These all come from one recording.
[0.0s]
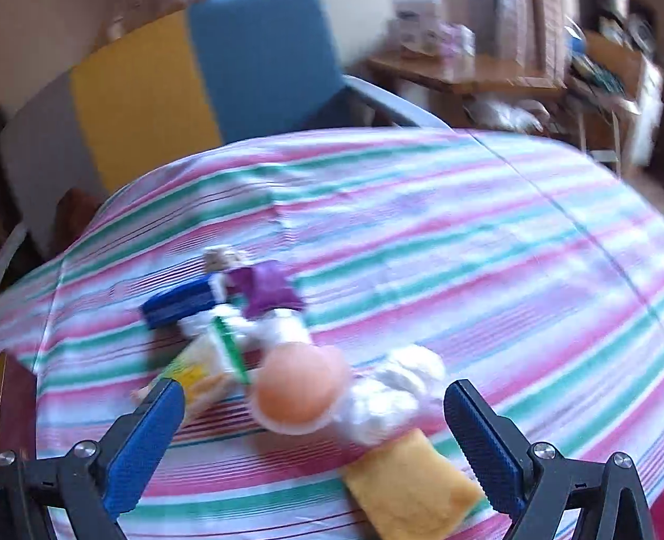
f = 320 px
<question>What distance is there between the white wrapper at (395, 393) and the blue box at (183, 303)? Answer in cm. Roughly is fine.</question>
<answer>It's about 18 cm.</answer>
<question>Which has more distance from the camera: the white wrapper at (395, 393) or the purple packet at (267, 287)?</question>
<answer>The farther one is the purple packet.</answer>
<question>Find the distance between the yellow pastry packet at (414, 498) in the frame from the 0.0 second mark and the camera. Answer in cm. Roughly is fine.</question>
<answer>Somewhere near 13 cm.</answer>
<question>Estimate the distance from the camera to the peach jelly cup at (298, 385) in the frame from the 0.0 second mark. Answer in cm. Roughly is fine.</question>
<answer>Roughly 19 cm from the viewpoint.</answer>
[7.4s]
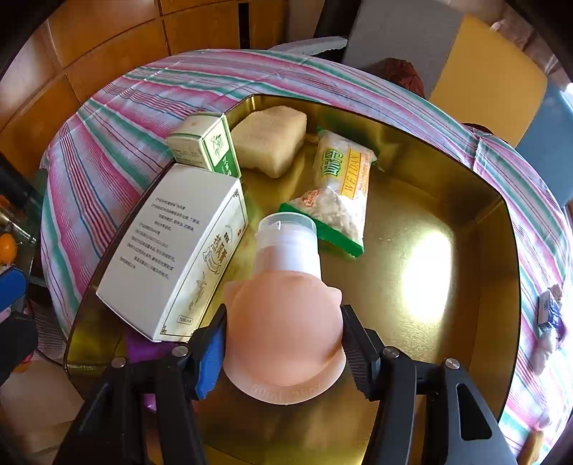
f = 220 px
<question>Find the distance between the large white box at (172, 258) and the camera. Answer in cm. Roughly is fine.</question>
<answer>It's roughly 10 cm from the lens.</answer>
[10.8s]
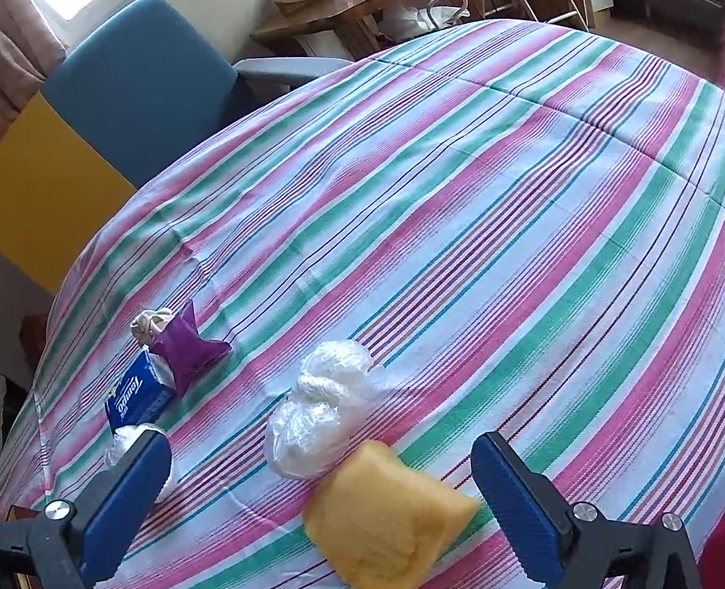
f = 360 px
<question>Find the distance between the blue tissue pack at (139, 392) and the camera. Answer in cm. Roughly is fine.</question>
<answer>24 cm or so.</answer>
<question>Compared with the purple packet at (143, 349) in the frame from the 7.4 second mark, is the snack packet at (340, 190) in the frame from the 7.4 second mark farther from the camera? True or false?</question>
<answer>True</answer>
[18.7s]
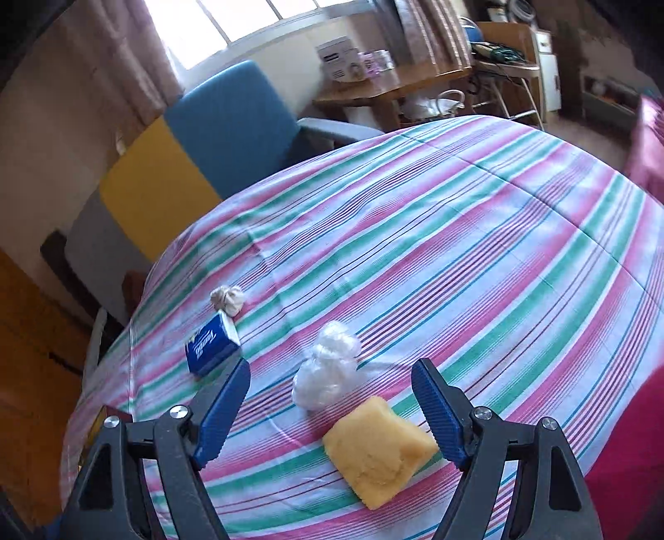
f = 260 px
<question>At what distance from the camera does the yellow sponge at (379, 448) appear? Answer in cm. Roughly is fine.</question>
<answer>14 cm.</answer>
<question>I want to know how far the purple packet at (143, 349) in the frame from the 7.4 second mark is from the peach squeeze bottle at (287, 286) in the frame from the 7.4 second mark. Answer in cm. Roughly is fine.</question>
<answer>My estimate is 9 cm.</answer>
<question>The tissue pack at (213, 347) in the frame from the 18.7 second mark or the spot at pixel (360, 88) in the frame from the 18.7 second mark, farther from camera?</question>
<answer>It's the spot at pixel (360, 88) in the frame from the 18.7 second mark.</answer>
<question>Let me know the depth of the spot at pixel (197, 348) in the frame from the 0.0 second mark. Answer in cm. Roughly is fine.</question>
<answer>I'd say 22 cm.</answer>
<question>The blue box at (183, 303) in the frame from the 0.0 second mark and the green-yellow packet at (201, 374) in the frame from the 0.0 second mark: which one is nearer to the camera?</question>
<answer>The green-yellow packet, it seems.</answer>
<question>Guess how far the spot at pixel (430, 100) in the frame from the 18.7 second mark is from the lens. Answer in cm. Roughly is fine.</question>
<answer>Depth: 69 cm.</answer>
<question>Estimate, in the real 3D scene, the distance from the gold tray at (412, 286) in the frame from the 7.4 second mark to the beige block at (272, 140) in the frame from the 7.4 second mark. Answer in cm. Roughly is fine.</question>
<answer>Estimated: 16 cm.</answer>
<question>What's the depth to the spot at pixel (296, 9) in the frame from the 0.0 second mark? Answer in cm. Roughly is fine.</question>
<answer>The camera is 67 cm from the spot at pixel (296, 9) in the frame from the 0.0 second mark.</answer>
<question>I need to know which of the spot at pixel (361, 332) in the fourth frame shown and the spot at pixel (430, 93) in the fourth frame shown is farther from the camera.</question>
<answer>The spot at pixel (430, 93) in the fourth frame shown is farther.</answer>
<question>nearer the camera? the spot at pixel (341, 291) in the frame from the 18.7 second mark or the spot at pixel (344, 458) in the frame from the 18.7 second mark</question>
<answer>It's the spot at pixel (344, 458) in the frame from the 18.7 second mark.</answer>
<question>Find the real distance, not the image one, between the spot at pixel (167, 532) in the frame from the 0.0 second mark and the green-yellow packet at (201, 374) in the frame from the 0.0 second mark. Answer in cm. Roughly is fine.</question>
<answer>My estimate is 12 cm.</answer>
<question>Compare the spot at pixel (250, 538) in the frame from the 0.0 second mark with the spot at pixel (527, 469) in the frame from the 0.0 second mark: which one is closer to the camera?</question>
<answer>The spot at pixel (527, 469) in the frame from the 0.0 second mark, I think.</answer>
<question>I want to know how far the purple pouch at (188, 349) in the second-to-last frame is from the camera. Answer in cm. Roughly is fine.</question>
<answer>Around 24 cm.</answer>
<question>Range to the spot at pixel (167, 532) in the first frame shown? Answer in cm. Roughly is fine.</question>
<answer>About 15 cm.</answer>
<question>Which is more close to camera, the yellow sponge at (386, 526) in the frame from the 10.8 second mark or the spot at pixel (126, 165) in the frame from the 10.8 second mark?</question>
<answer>It looks like the yellow sponge at (386, 526) in the frame from the 10.8 second mark is nearer.</answer>
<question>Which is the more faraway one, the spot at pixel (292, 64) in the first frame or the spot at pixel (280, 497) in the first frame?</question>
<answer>I think the spot at pixel (292, 64) in the first frame.</answer>
